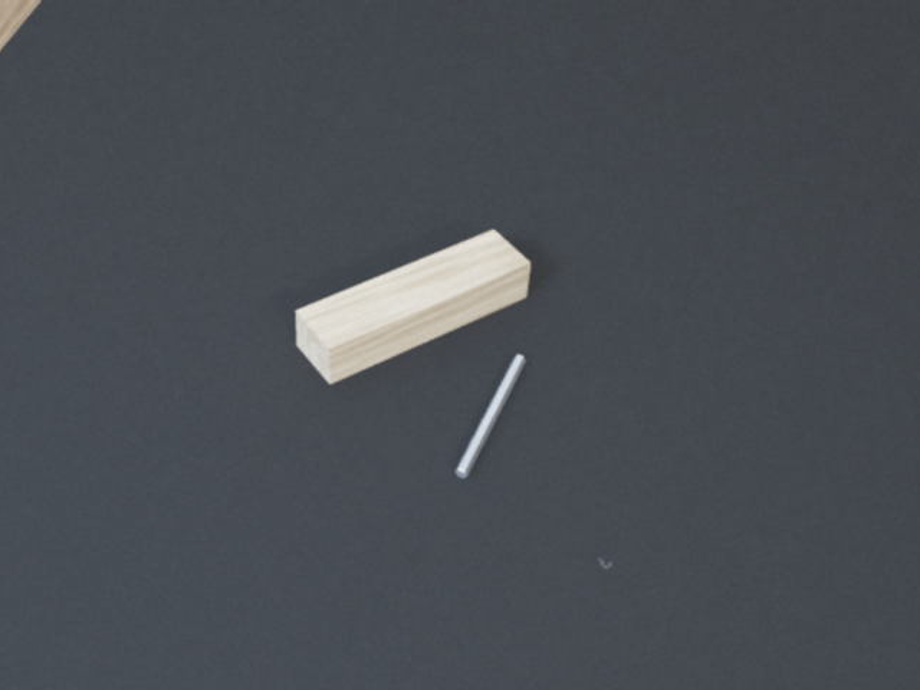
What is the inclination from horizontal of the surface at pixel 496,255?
0°
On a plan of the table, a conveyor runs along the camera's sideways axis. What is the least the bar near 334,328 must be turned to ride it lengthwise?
35°
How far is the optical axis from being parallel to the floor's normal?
46°
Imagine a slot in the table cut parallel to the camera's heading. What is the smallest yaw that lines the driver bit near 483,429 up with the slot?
18°
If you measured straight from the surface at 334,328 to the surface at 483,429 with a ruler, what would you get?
47 millimeters
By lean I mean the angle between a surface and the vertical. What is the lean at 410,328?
0°
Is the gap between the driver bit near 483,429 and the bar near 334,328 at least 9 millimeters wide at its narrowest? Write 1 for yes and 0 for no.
1
